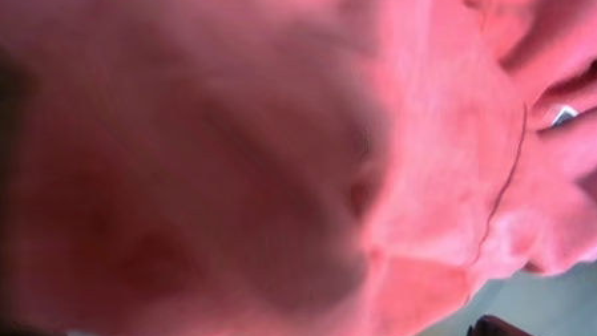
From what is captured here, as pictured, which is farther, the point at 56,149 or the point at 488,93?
the point at 488,93

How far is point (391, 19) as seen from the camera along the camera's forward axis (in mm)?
127

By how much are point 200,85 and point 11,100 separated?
0.131 ft

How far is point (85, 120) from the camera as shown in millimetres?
92

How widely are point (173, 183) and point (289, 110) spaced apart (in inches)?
1.40

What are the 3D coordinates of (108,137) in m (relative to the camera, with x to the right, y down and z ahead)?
(-0.043, -0.007, 0.094)

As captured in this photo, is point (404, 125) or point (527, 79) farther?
point (527, 79)

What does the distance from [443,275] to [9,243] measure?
14.9 centimetres

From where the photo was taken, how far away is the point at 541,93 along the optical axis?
0.214 m

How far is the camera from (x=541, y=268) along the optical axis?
0.214 meters

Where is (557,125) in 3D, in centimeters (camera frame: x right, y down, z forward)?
(12.6, -2.0, 21.9)

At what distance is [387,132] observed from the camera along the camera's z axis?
0.431ft

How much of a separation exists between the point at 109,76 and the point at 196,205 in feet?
0.117

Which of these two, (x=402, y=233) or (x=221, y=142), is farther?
(x=402, y=233)

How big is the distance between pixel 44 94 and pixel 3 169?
1.7 cm

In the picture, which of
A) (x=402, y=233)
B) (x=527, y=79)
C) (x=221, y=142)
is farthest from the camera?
(x=527, y=79)

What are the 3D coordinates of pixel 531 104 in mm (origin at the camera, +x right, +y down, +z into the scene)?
(106, -29, 206)

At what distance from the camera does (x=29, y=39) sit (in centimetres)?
8.5

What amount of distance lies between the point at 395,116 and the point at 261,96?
4.5 centimetres

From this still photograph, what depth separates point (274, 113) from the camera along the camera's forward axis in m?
0.113

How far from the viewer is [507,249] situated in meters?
0.192

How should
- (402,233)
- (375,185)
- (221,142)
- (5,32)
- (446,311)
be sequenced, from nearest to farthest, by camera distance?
(5,32) → (221,142) → (375,185) → (402,233) → (446,311)

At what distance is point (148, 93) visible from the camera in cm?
9.8
